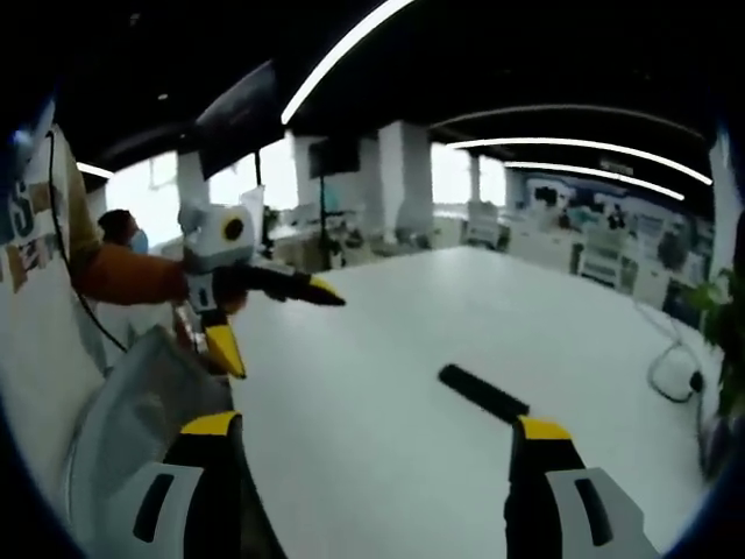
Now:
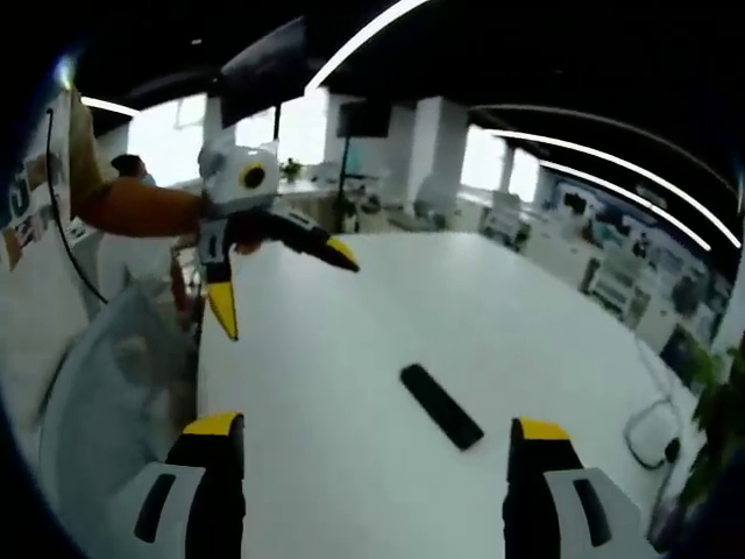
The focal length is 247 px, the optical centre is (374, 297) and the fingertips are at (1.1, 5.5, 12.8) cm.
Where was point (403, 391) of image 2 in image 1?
[443, 388]
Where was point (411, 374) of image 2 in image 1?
[448, 373]
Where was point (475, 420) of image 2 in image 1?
[518, 399]
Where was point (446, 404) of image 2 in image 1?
[487, 391]
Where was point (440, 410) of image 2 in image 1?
[482, 396]
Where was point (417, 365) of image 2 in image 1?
[452, 365]
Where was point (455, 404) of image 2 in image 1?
[495, 388]
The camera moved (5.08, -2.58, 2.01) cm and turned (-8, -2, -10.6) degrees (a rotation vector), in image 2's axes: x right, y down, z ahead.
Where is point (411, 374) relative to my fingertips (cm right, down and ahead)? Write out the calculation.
Match in image 1: (448, 373)
Lens distortion: small
Without the rotation = (448, 373) rotated by (8, 2, 10.6) degrees = (443, 350)
Disparity in x = 443 − 411 = 32 px
Pixels from centre = 443 − 374 = 69 px
Depth = (focal length × move right − pixels from centre × move ahead) ÷ disparity = (247 × 5.08 − 69 × 2.01) ÷ 32 = (1254.76 − 138.69) ÷ 32 = 1116.07 ÷ 32 = 34.9 cm
Right of the camera ≈ 5.5 cm
Down from the camera ≈ 11.4 cm
From the fingertips = (right, down, depth) − fingertips = (5.5, 11.4, 34.9) − (1.1, 5.5, 12.8) = (4.4, 5.9, 22.1) cm
Would closing now pinch that exact spot? no
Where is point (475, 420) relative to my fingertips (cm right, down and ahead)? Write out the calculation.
Match in image 1: (518, 399)
Lens distortion: too large to triangulate
Depth by eye ≈ 28.9 cm
Right of the camera ≈ 14.0 cm
Down from the camera ≈ 17.0 cm
From the fingertips = (right, down, depth) − fingertips = (14.0, 17.0, 28.9) − (1.1, 5.5, 12.8) = (12.9, 11.5, 16.1) cm
Would closing now pinch that exact spot? no
